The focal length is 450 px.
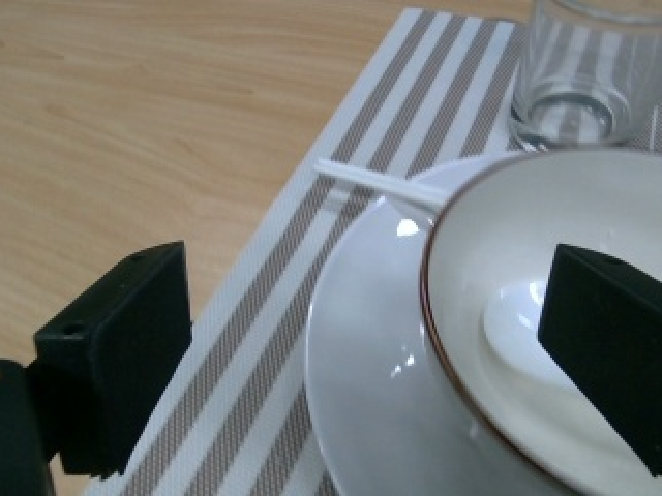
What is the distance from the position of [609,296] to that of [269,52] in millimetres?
311

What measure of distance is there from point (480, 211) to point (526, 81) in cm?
13.1

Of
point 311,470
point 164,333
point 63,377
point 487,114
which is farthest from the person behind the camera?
point 487,114

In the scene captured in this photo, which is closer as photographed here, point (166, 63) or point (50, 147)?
point (50, 147)

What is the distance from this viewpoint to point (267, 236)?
0.235m

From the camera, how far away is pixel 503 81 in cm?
28.9

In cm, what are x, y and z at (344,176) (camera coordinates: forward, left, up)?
(22.4, -0.7, 3.5)

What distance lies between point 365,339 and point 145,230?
0.139 meters

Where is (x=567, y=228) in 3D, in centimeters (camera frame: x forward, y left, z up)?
(16.8, -8.7, 0.7)

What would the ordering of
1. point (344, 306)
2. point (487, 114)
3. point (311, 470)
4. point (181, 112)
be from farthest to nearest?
point (181, 112), point (487, 114), point (344, 306), point (311, 470)

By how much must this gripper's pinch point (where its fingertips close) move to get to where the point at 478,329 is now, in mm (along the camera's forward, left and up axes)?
(62, -51, -25)

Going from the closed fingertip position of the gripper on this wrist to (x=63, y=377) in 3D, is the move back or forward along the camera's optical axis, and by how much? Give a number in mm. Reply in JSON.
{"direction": "back", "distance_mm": 49}

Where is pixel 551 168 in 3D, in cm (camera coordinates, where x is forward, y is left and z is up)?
(15.6, -7.6, 2.7)

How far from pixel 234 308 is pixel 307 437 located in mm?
68

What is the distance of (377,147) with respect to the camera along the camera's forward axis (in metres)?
0.265

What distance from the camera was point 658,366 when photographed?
0.070m

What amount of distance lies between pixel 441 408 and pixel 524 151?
0.154 m

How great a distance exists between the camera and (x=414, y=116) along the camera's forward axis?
278mm

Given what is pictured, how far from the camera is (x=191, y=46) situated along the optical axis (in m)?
0.348

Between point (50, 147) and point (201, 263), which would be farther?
point (50, 147)

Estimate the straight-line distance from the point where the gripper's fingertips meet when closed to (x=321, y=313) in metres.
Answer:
0.078

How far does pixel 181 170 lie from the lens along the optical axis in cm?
27.0

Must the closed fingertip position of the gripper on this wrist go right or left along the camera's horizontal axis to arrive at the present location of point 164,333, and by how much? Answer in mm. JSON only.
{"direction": "left", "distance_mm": 38}

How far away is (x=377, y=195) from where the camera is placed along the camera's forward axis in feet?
0.799

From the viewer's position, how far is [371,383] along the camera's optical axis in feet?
0.580

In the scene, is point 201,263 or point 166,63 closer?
point 201,263

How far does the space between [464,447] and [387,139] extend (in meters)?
0.172
